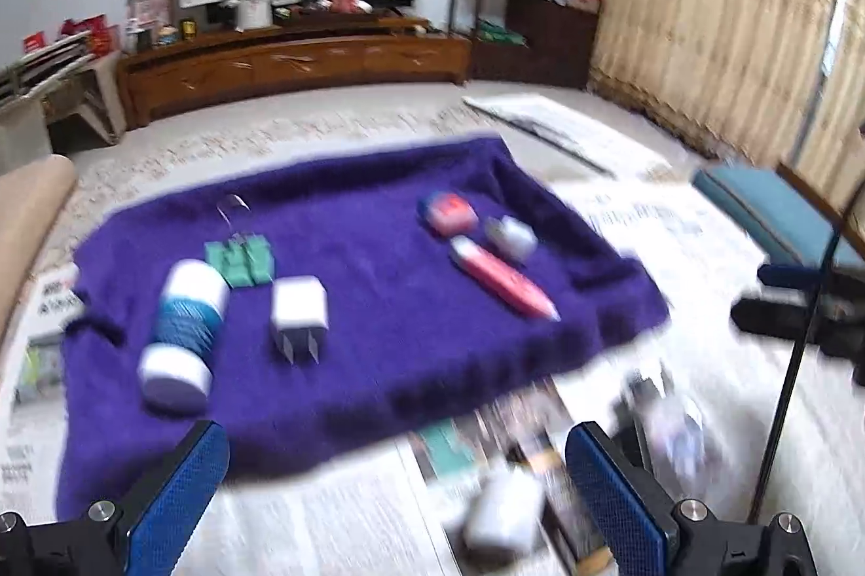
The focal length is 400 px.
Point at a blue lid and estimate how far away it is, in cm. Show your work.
Pixel: (447, 212)
Edge pixels: (421, 219), (472, 207)
Apparent span = sqrt((472 - 421)^2 + (219 - 207)^2) = 52 px
True span: about 3.9 cm
Depth = focal length * true span / apparent span = 400 * 3.9 / 52 = 30.0 cm
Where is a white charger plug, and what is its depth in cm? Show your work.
Pixel: (300, 317)
Edge pixels: (299, 277), (299, 359)
Apparent span = 359 - 277 = 82 px
True span: about 4.4 cm
Depth = focal length * true span / apparent span = 400 * 4.4 / 82 = 21.5 cm
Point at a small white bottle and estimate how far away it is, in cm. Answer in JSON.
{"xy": [503, 513], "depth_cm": 13.8}
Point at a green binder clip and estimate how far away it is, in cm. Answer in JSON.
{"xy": [241, 261], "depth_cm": 24.0}
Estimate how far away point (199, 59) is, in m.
1.452
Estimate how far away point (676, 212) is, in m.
0.371
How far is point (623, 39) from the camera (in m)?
1.881
